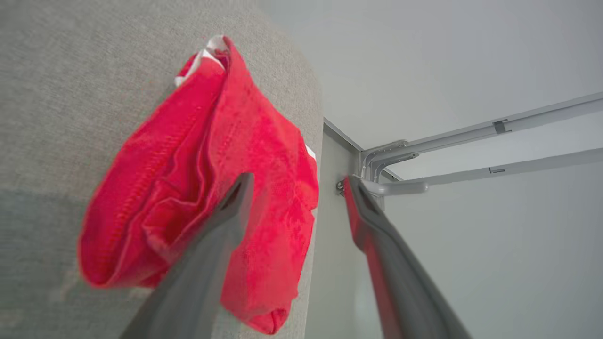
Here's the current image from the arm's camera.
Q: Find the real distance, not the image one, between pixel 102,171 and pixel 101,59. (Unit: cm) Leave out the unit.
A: 6.8
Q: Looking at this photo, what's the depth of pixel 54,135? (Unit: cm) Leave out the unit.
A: 11.2
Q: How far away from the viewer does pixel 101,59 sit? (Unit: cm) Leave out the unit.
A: 13.3
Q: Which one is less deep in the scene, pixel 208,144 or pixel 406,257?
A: pixel 406,257
